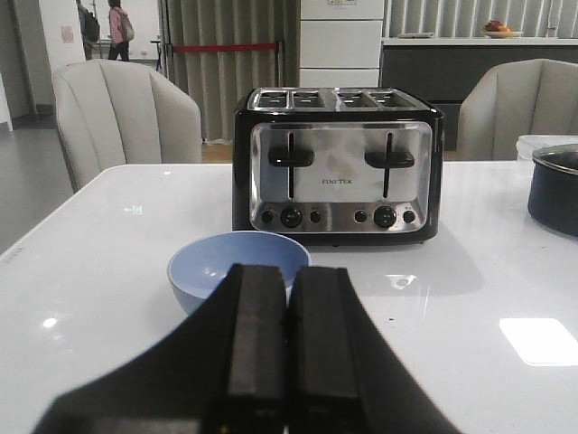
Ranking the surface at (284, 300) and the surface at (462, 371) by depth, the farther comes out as the surface at (462, 371).
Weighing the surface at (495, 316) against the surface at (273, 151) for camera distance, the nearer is the surface at (495, 316).
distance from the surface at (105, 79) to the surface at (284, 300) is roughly 160.5 centimeters
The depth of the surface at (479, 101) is 165.8 centimeters.
